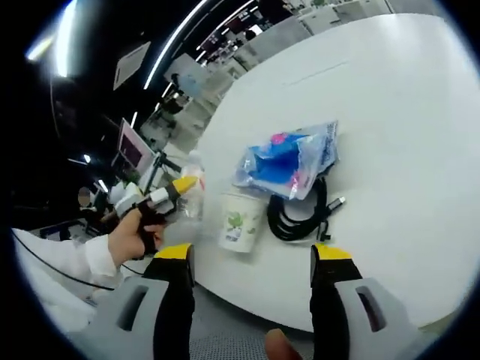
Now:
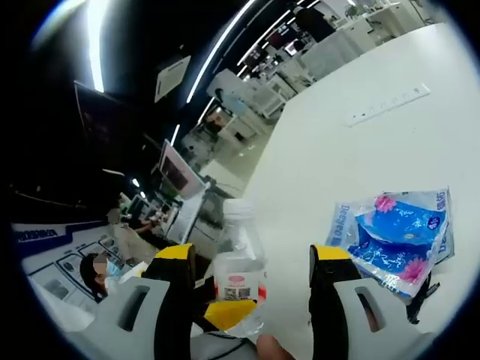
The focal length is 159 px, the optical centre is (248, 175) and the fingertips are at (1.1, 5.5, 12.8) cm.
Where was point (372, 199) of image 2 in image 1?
[270, 136]
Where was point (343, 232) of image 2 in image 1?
[245, 162]
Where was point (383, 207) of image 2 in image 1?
[278, 141]
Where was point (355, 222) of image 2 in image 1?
[252, 153]
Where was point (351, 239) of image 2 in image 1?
[250, 166]
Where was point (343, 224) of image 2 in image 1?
[246, 158]
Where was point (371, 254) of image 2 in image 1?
[266, 174]
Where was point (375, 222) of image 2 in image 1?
[269, 150]
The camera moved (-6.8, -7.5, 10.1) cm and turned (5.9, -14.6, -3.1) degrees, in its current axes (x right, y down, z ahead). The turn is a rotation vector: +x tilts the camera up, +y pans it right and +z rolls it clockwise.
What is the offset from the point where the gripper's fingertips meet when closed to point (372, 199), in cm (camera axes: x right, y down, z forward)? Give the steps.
Match in image 1: (270, 136)
Lens distortion: too large to triangulate
Depth ~ 21.0 cm
Right of the camera ~ 21.2 cm
Down from the camera ~ 4.1 cm
Offset = (right, down, depth) - fingertips = (21.2, 4.1, 21.0) - (1.1, 5.5, 12.8) = (20.1, -1.4, 8.2) cm
Would the fingertips close on that exact spot? no
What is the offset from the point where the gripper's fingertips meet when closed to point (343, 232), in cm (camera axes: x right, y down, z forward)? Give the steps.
Match in image 1: (245, 162)
Lens distortion: too large to triangulate
Depth ~ 21.3 cm
Right of the camera ~ 15.4 cm
Down from the camera ~ 9.2 cm
Offset = (right, down, depth) - fingertips = (15.4, 9.2, 21.3) - (1.1, 5.5, 12.8) = (14.3, 3.7, 8.5) cm
Would the fingertips close on that exact spot? no
